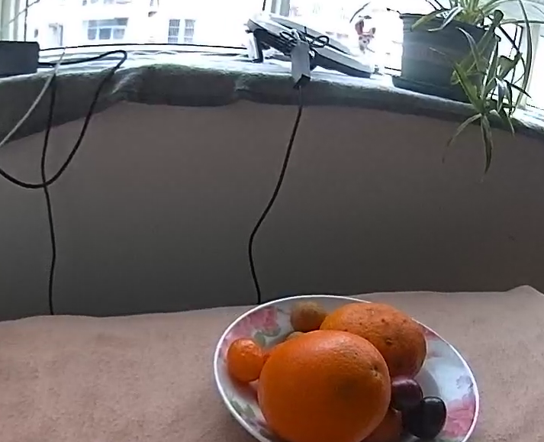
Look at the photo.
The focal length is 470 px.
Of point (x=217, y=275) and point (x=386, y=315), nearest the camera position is point (x=386, y=315).
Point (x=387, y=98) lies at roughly 53.7 cm from the camera.
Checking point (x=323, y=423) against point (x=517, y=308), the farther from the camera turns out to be point (x=517, y=308).
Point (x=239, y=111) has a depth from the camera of 49.0 cm.
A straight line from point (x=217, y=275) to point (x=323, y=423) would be 34.8 cm long.
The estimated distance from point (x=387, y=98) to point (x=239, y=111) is 17.7 cm.
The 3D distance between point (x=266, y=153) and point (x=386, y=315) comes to 26.8 cm.
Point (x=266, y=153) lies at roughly 51.3 cm from the camera.
